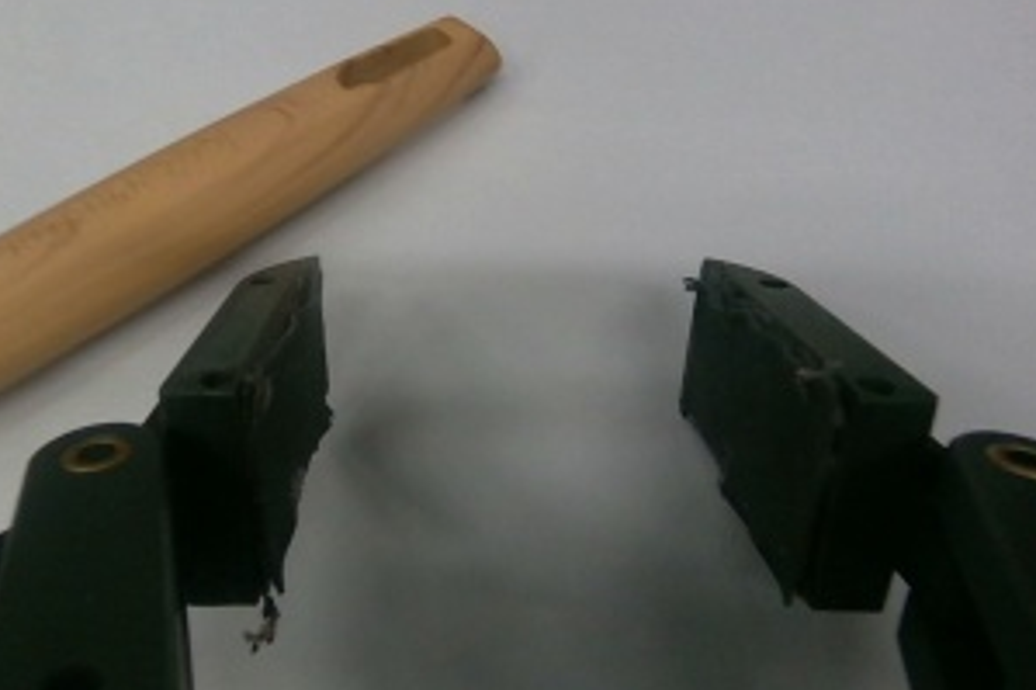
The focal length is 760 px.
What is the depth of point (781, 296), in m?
0.083
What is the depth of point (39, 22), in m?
0.172
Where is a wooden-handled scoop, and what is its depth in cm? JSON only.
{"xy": [140, 240], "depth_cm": 11.2}
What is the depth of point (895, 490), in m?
0.066
